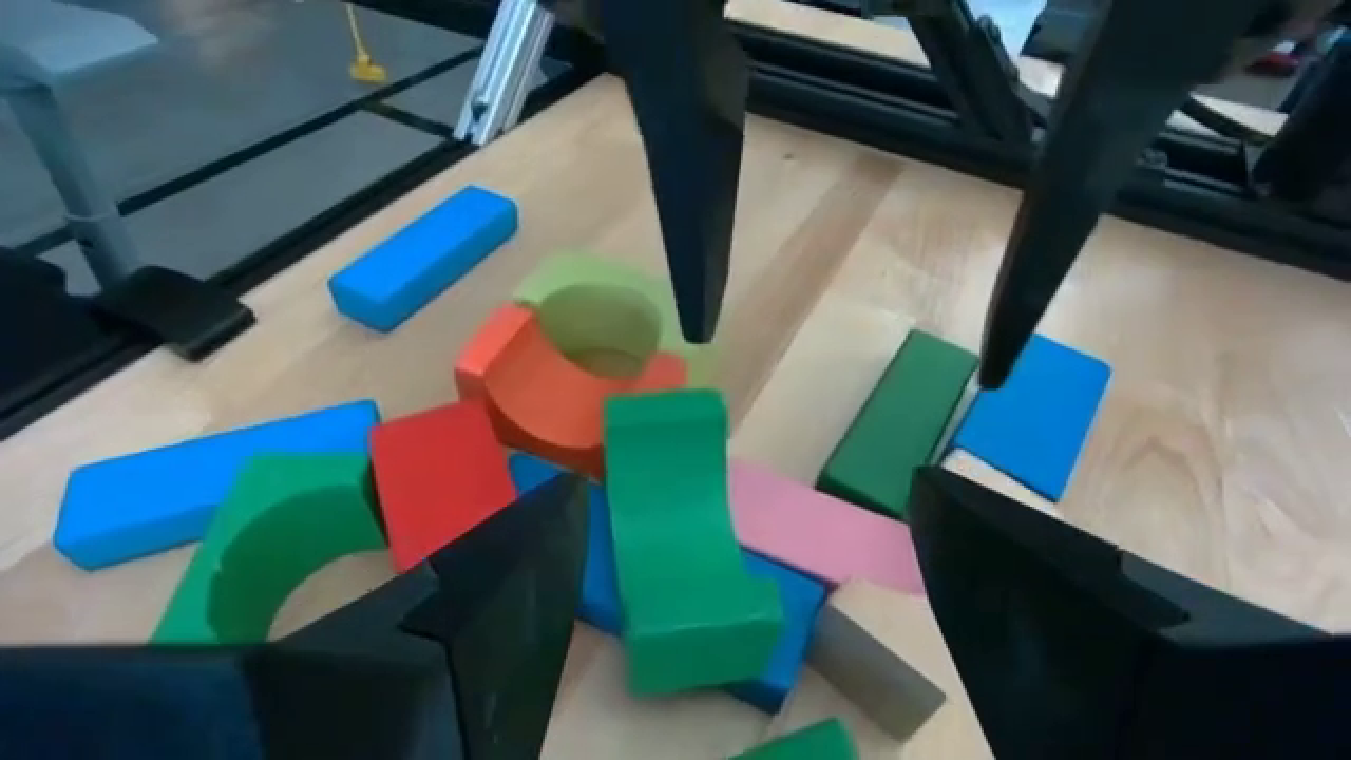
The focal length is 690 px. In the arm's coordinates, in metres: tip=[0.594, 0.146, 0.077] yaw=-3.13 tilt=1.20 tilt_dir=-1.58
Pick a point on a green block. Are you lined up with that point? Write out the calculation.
Green block: at (701, 611)
Spot straight below the gripper: (729, 604)
Gap right in the picture ≈ -0.005 m
Gap up in the picture ≈ -0.002 m
Picture right, in the arm's axes = (cos(yaw), sin(yaw)) = (cos(-3.13), sin(-3.13)) = (-1.000, -0.012)
Picture up, in the arm's axes = (-sin(yaw), cos(yaw)) = (0.012, -1.000)
Move = gap right * picture right + gap up * picture up = -0.005 * (-1.000, -0.012) + (-0.002) * (0.012, -1.000) = (0.005, 0.002) m
Goal = tip + move = (0.594, 0.146) + (0.005, 0.002) = (0.599, 0.148) m
Length of the move = sqrt(0.005^2 + 0.002^2) = 0.005 m
Lined up (within 0.02 m)? 0.005 < 0.02, so yes
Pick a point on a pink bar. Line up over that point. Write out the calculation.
Pink bar: at (832, 539)
Spot straight below the gripper: (729, 604)
Gap right in the picture ≈ 0.030 m
Gap up in the picture ≈ 0.033 m
Picture right, in the arm's axes = (cos(yaw), sin(yaw)) = (cos(-3.13), sin(-3.13)) = (-1.000, -0.012)
Picture up, in the arm's axes = (-sin(yaw), cos(yaw)) = (0.012, -1.000)
Move = gap right * picture right + gap up * picture up = 0.030 * (-1.000, -0.012) + 0.033 * (0.012, -1.000) = (-0.030, -0.033) m
Goal = tip + move = (0.594, 0.146) + (-0.030, -0.033) = (0.564, 0.113) m
Length of the move = sqrt((-0.030)^2 + (-0.033)^2) = 0.045 m
Lined up before moving (within 0.02 m)? 0.045 >= 0.02, so no
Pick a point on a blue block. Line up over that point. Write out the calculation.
Blue block: at (414, 264)
Spot straight below the gripper: (729, 604)
Gap right in the picture ≈ -0.103 m
Gap up in the picture ≈ 0.139 m
Picture right, in the arm's axes = (cos(yaw), sin(yaw)) = (cos(-3.13), sin(-3.13)) = (-1.000, -0.012)
Picture up, in the arm's axes = (-sin(yaw), cos(yaw)) = (0.012, -1.000)
Move = gap right * picture right + gap up * picture up = -0.103 * (-1.000, -0.012) + 0.139 * (0.012, -1.000) = (0.105, -0.138) m
Goal = tip + move = (0.594, 0.146) + (0.105, -0.138) = (0.699, 0.008) m
Length of the move = sqrt(0.105^2 + (-0.138)^2) = 0.173 m
Lined up before moving (within 0.02 m)? 0.173 >= 0.02, so no
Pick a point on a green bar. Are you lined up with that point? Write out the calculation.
Green bar: at (828, 731)
Spot straight below the gripper: (729, 604)
Gap right in the picture ≈ 0.021 m
Gap up in the picture ≈ -0.014 m
Picture right, in the arm's axes = (cos(yaw), sin(yaw)) = (cos(-3.13), sin(-3.13)) = (-1.000, -0.012)
Picture up, in the arm's axes = (-sin(yaw), cos(yaw)) = (0.012, -1.000)
Move = gap right * picture right + gap up * picture up = 0.021 * (-1.000, -0.012) + (-0.014) * (0.012, -1.000) = (-0.021, 0.014) m
Goal = tip + move = (0.594, 0.146) + (-0.021, 0.014) = (0.573, 0.160) m
Length of the move = sqrt((-0.021)^2 + 0.014^2) = 0.025 m
Lined up (within 0.02 m)? 0.025 >= 0.02, so no
